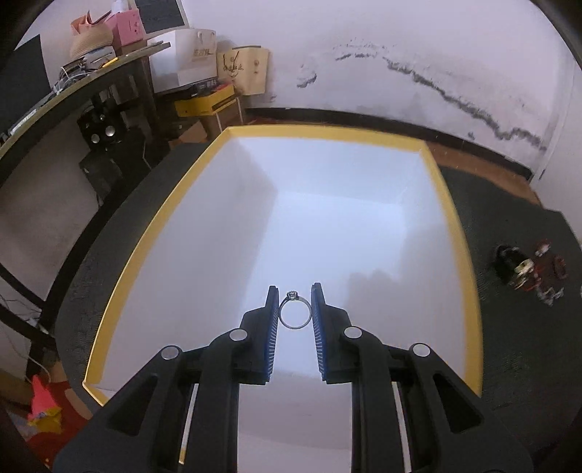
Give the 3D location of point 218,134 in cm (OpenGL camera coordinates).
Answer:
(-41.6, 56.8, -112.2)

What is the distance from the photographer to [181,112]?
1019mm

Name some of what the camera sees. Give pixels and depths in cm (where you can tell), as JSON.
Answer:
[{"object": "open yellow box", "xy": [449, 203], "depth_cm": 14.8}, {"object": "silver ring", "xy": [294, 313]}]

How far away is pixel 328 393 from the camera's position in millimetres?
157

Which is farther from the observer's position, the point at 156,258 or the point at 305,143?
the point at 305,143

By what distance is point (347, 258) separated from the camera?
0.242 metres

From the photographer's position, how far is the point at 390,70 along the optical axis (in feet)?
3.247

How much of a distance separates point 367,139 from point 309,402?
0.270m

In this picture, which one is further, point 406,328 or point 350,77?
point 350,77

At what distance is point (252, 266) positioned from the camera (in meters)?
0.242

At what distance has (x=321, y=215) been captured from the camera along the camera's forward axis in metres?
0.283

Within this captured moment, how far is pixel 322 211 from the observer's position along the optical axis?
286 millimetres

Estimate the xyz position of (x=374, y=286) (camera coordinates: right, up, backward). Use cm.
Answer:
(8.7, -5.3, -21.8)

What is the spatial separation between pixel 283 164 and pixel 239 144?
0.061 meters

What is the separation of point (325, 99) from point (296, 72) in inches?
10.46

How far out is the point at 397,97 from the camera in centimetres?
111.5

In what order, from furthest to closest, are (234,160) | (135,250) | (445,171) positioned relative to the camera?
1. (445,171)
2. (234,160)
3. (135,250)

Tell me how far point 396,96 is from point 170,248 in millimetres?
1521
